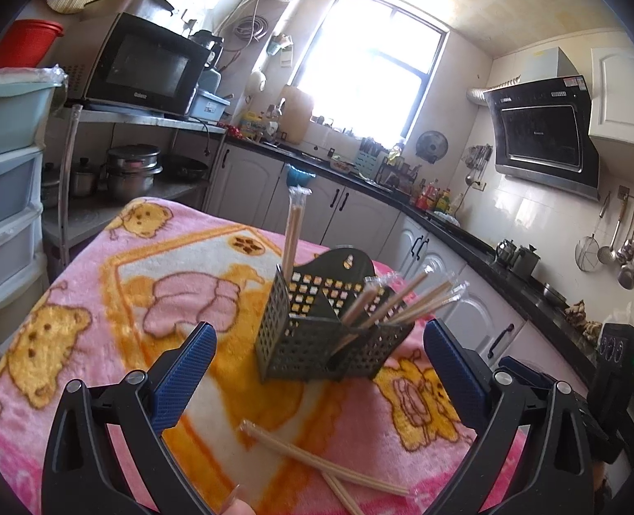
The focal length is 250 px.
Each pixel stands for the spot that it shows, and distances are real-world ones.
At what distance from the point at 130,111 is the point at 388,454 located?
968 mm

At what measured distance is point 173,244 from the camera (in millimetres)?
449

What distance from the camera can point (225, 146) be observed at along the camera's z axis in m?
1.451

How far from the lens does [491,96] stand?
3.723ft

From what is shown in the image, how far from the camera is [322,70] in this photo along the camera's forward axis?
71.52 inches

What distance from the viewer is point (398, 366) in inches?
15.31

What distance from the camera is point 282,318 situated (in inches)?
9.56

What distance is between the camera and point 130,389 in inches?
2.10

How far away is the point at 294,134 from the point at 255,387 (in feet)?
6.629

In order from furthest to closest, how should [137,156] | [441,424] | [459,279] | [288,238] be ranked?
[459,279] > [137,156] > [441,424] > [288,238]

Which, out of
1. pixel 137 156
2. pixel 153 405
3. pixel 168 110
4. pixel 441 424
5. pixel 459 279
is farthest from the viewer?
pixel 459 279

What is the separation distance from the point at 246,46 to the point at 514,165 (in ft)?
6.610

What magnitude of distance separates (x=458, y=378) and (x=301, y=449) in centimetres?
21.2

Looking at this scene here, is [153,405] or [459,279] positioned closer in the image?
[153,405]

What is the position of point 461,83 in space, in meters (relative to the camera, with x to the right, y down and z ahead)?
(1.374, -1.652, 1.714)

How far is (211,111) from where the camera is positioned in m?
1.175

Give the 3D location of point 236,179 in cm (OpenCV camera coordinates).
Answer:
(-52.3, -50.7, 154.1)

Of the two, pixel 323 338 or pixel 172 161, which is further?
pixel 172 161

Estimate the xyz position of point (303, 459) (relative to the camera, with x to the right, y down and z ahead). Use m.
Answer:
(-0.013, 0.198, 0.191)

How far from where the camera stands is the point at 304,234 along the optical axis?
169.8 cm

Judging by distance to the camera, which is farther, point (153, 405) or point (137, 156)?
point (137, 156)

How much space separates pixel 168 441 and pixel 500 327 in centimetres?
83.2

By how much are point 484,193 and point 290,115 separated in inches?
64.65
